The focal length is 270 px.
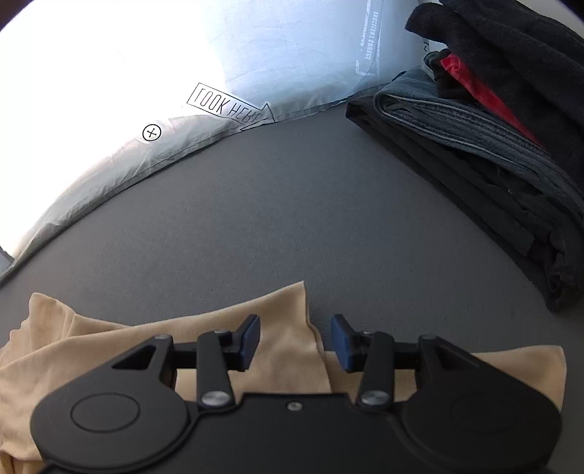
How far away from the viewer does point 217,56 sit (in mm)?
295

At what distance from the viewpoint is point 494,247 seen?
191 millimetres

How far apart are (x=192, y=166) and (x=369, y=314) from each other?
291 mm

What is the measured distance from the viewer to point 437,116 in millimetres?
204

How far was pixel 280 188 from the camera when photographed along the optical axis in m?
0.273

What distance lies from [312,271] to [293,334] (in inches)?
2.73

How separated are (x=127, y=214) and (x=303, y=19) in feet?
1.196

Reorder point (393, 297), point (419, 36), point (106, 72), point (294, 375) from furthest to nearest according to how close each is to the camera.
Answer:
point (419, 36) → point (106, 72) → point (393, 297) → point (294, 375)

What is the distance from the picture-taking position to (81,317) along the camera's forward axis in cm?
17.6

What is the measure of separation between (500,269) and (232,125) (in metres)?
0.378

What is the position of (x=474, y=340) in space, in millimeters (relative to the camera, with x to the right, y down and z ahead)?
(121, 60, 151)

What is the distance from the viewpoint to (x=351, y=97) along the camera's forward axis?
0.385 meters

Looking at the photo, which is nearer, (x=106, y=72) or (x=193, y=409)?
(x=193, y=409)

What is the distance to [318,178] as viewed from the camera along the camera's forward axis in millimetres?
274

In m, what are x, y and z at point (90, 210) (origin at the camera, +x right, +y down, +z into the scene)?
(-0.319, -0.065, 0.326)

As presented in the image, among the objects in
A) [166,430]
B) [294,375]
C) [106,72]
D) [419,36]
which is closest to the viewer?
[166,430]

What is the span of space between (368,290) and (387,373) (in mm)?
127

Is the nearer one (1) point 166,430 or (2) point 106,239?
(1) point 166,430

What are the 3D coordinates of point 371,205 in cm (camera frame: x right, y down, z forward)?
(6.7, -4.3, 24.0)

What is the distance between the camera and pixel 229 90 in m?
0.343

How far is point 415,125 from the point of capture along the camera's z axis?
225 mm

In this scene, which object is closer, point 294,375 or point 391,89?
point 294,375

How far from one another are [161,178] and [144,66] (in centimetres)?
16.7
